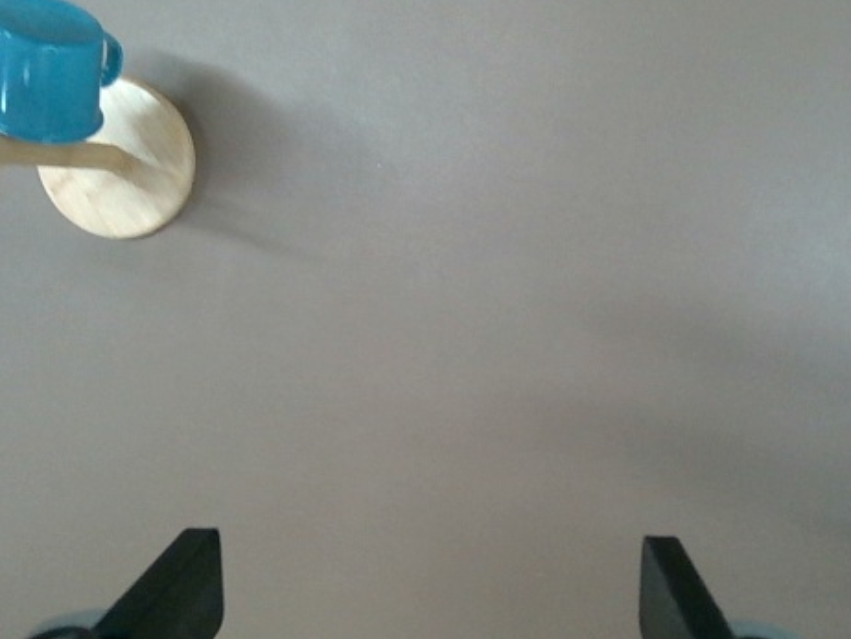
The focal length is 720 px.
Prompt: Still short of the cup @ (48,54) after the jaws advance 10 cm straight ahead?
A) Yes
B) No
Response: A

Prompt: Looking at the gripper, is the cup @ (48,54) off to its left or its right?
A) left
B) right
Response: A

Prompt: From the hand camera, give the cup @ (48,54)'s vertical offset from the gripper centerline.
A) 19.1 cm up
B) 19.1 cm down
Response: A

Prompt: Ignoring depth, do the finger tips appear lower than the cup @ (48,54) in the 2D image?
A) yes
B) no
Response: A

